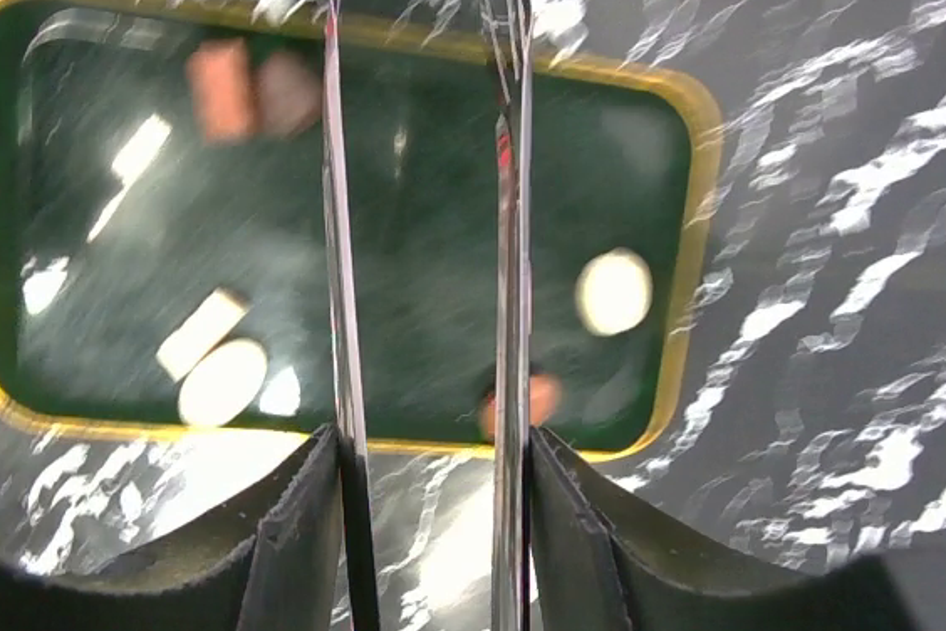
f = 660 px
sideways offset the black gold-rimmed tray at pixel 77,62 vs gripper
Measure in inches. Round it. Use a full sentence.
I need to move sideways to line up with the black gold-rimmed tray at pixel 77,62, and the move is 6 in to the left.
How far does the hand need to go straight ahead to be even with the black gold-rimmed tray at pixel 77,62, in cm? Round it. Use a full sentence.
In the pointing direction, the distance still to close between the jaws and the black gold-rimmed tray at pixel 77,62 is 19 cm.
